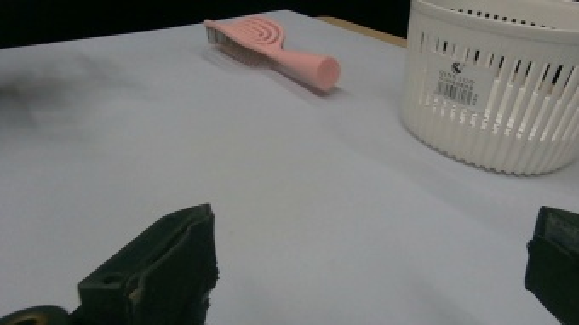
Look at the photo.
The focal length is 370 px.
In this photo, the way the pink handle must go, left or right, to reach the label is right.
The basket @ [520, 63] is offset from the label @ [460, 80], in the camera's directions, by 27 millimetres to the right, 2 millimetres up and 26 millimetres back.
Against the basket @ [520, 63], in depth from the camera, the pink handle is farther.
